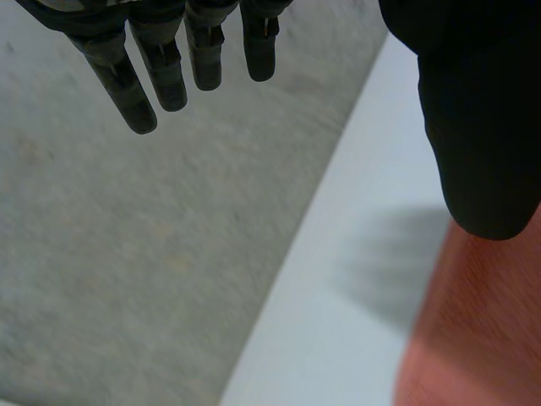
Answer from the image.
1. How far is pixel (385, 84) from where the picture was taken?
Around 46.7 centimetres
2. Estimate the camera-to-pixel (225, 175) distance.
Around 51.8 centimetres
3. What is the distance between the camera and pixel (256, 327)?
Around 51.2 centimetres
